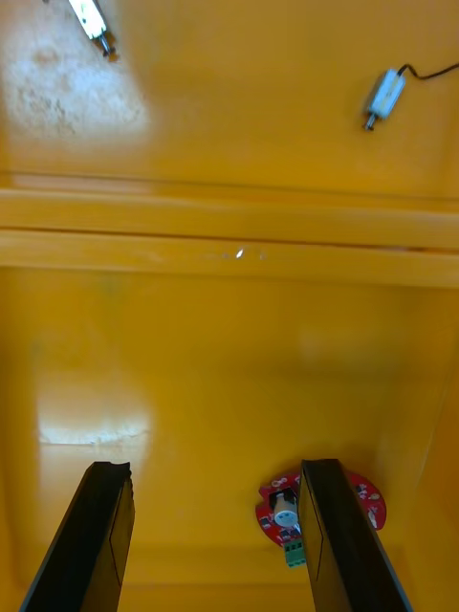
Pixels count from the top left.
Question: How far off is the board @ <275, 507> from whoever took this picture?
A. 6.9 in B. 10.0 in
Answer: B

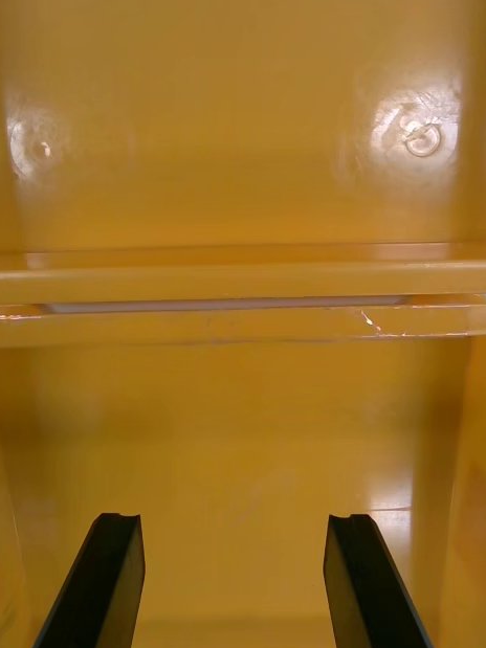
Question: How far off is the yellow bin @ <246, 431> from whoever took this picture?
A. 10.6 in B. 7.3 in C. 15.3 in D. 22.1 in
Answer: A

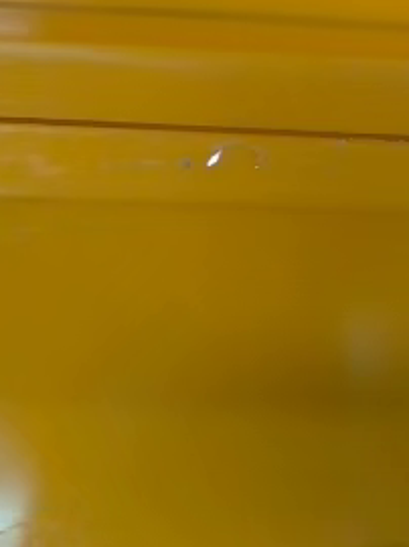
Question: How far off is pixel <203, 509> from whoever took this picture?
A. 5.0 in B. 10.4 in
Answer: B

